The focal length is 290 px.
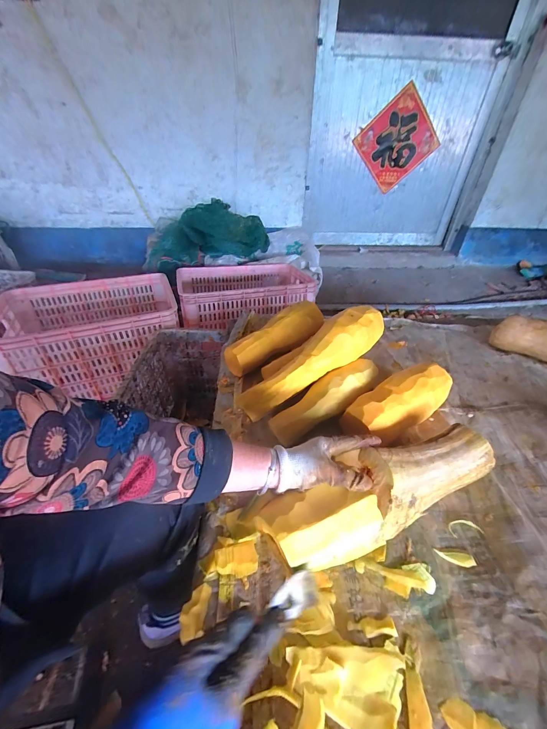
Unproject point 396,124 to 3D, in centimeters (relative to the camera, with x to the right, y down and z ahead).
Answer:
(60.1, -117.9, 144.6)

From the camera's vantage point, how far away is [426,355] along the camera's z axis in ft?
2.603

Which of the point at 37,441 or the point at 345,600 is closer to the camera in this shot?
the point at 37,441

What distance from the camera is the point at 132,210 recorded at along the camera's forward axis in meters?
1.581

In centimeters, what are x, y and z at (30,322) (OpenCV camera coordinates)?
(-87.0, -14.9, 105.5)

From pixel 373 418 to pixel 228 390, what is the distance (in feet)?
1.062

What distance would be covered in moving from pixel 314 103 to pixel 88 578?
1.776 meters

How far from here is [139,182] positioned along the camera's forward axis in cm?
150.6

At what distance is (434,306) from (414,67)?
3.449ft

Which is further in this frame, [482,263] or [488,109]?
[482,263]

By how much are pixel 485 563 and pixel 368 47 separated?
1.761 m

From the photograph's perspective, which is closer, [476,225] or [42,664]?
[42,664]

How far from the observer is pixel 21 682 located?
0.312 metres

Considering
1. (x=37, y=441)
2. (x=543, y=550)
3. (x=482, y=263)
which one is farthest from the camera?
(x=482, y=263)

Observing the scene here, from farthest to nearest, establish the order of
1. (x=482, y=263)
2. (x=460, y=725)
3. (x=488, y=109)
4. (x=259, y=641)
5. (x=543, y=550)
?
(x=482, y=263)
(x=488, y=109)
(x=543, y=550)
(x=460, y=725)
(x=259, y=641)

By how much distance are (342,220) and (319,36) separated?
2.628 ft

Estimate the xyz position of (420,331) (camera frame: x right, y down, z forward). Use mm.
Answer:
(427, -96, 856)

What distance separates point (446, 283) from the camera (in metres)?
1.771

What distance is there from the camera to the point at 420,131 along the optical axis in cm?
145.8

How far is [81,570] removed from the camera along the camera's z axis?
1.051ft

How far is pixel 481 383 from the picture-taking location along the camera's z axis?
27.13 inches

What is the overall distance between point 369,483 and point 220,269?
1.121 m

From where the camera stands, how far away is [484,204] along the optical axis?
5.384 ft
